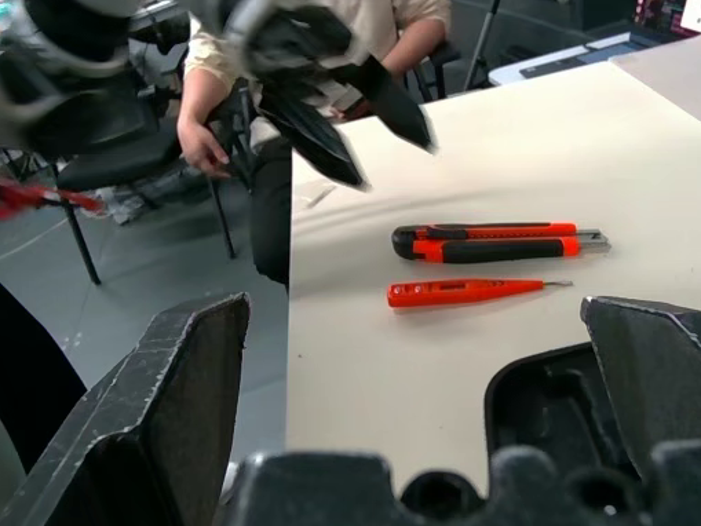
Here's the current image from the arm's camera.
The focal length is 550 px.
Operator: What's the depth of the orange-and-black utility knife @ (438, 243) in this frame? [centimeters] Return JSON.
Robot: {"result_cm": 39.7}
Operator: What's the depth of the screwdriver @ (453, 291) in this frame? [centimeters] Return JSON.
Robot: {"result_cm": 36.1}
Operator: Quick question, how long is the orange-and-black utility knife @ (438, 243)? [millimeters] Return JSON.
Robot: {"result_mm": 148}
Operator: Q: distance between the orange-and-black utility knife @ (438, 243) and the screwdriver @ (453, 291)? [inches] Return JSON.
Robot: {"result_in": 2.0}
